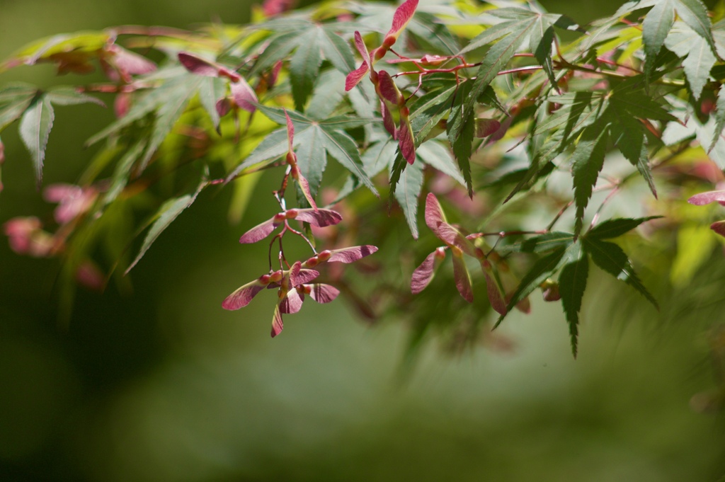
Prompt: how far away is the pink winged seed at 462,278 from the green maple leaf at 314,145
(A) 0.06m
(B) 0.13m
Response: (A)

Prompt: Along the viewing direction, how far away is the green maple leaf at 314,145?
(A) 0.14m
(B) 0.09m
(C) 0.23m
Response: (C)

